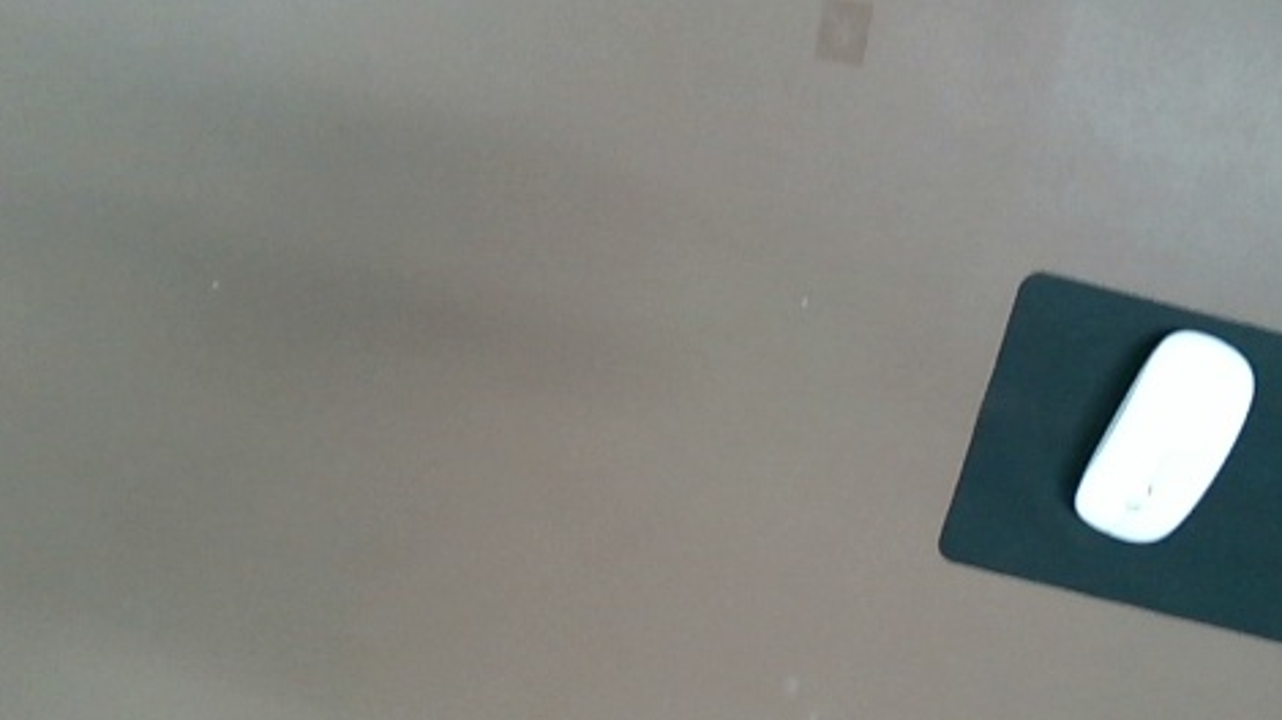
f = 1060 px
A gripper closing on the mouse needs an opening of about 0.062 metres.
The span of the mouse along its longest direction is 0.111 metres.
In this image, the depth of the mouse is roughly 0.527 metres.
